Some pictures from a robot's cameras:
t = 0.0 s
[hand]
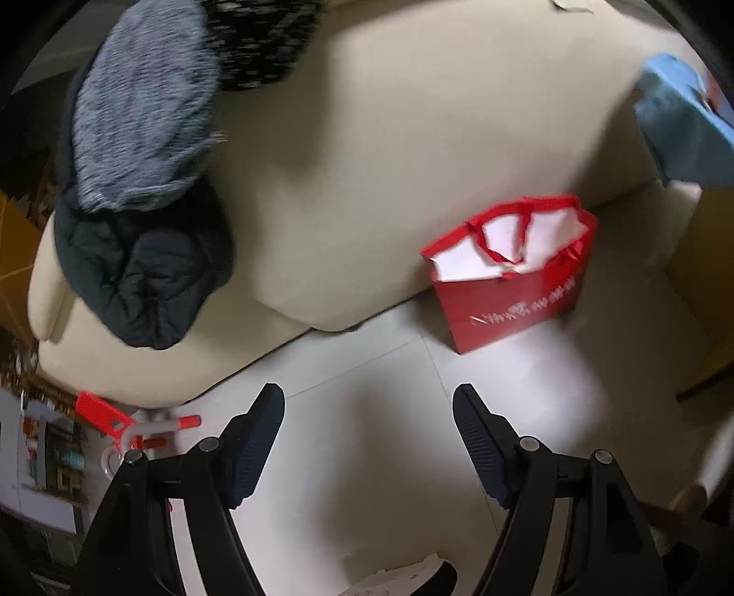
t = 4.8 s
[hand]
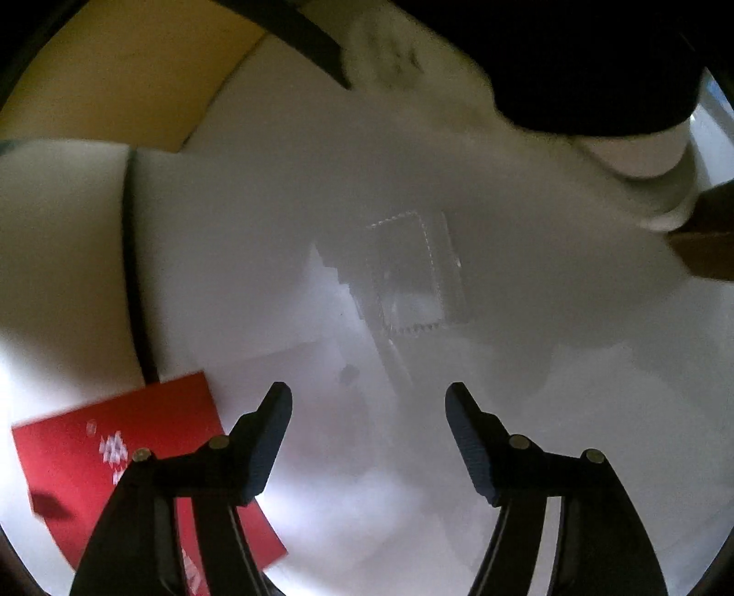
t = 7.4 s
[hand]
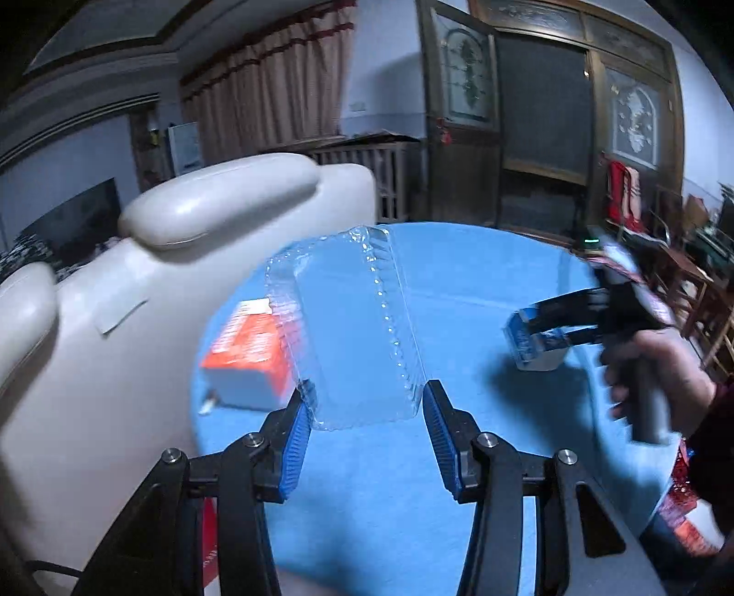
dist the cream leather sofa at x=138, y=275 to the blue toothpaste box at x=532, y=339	573 mm
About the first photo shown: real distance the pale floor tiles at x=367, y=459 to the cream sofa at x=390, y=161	293 mm
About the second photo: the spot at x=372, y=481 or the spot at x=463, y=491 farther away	the spot at x=372, y=481
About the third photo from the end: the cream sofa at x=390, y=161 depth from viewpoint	158 mm
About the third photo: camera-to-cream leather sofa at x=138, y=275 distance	348 mm
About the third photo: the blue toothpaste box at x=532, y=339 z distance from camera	275 mm
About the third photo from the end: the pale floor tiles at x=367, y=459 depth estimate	290 mm
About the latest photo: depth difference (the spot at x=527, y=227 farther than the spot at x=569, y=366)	2081 mm
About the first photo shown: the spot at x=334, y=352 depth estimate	376 mm
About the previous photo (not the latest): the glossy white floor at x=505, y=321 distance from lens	143 mm
